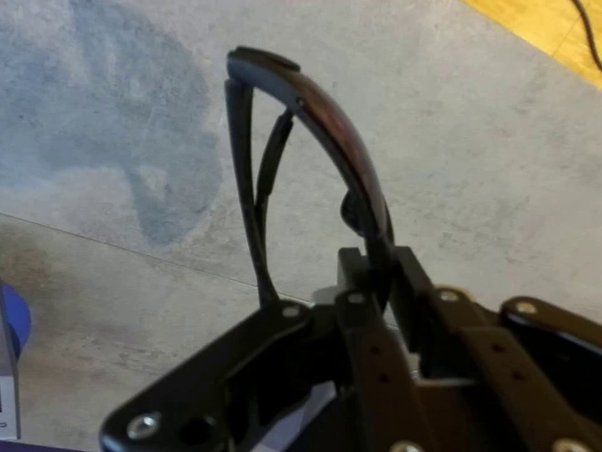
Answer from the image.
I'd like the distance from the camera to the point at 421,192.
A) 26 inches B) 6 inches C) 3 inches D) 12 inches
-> D) 12 inches
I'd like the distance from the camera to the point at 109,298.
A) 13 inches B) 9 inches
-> A) 13 inches
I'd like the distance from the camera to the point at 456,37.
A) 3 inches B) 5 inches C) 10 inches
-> C) 10 inches
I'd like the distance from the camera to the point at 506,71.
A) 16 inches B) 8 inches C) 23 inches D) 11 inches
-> D) 11 inches
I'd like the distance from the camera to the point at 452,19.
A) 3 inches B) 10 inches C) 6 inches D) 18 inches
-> B) 10 inches
